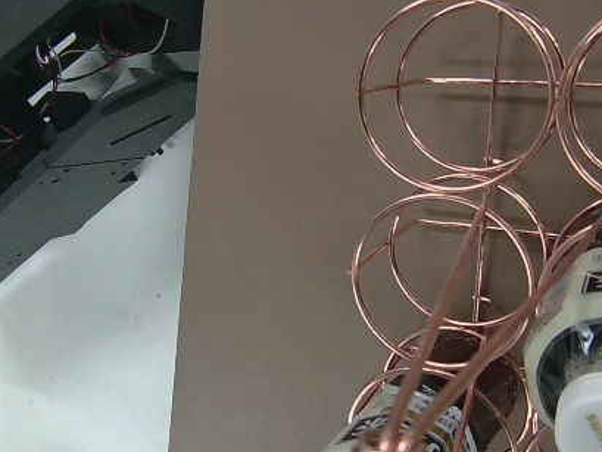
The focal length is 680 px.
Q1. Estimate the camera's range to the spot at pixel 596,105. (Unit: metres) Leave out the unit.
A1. 0.391

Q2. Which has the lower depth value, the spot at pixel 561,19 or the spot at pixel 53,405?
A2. spot at pixel 561,19

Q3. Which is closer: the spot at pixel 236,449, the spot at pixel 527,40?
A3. spot at pixel 527,40

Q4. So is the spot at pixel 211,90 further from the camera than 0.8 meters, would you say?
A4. no

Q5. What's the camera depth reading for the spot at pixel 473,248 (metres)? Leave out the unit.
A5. 0.426

